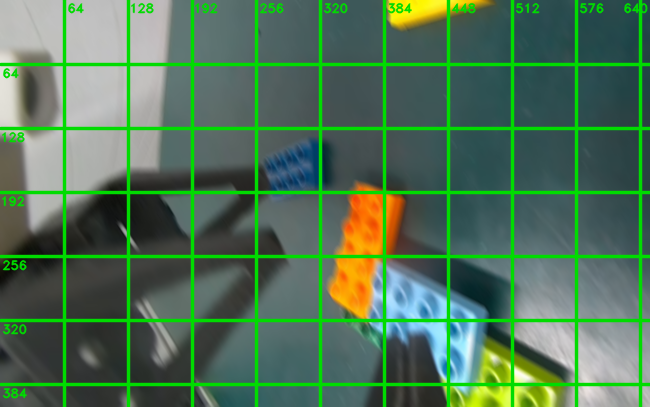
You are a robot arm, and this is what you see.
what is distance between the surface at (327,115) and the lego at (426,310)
Straight line: 146 millimeters.
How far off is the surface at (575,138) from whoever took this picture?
136 millimeters or so.
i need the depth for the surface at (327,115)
Estimated at 269 millimeters.
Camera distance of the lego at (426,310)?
About 178 millimeters from the camera.
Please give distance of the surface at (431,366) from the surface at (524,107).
~119 millimeters
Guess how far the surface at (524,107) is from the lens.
Maybe 152 millimeters.
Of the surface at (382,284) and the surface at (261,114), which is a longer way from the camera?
The surface at (261,114), I'd say.
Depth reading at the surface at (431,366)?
The camera is 84 millimeters from the surface at (431,366).
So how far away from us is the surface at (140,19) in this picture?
Roughly 614 millimeters.
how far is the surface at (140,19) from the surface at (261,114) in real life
Just about 399 millimeters.
